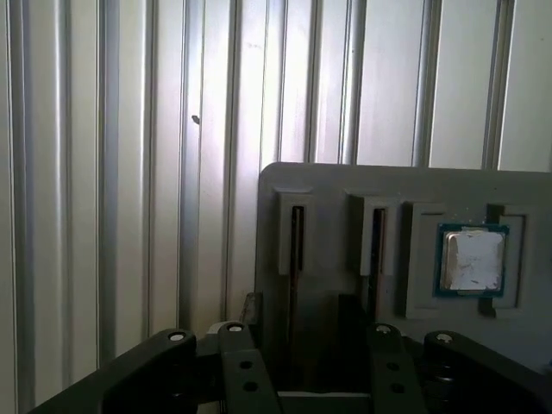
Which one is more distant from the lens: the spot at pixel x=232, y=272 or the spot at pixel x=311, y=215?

spot at pixel x=232, y=272

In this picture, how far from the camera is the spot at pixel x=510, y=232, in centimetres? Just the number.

16.8

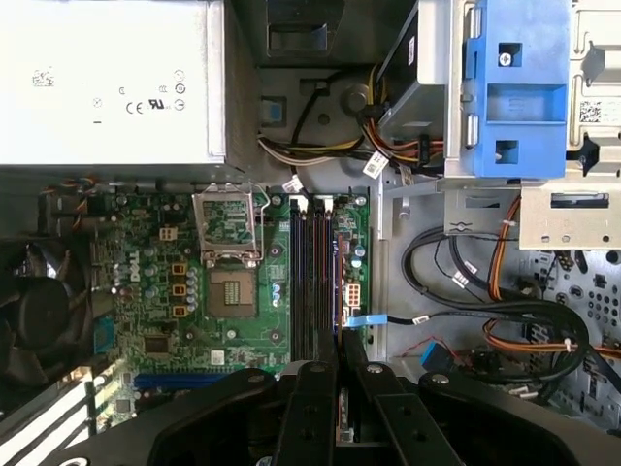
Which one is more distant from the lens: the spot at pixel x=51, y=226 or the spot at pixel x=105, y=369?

spot at pixel x=105, y=369

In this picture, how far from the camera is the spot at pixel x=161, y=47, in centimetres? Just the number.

18.0

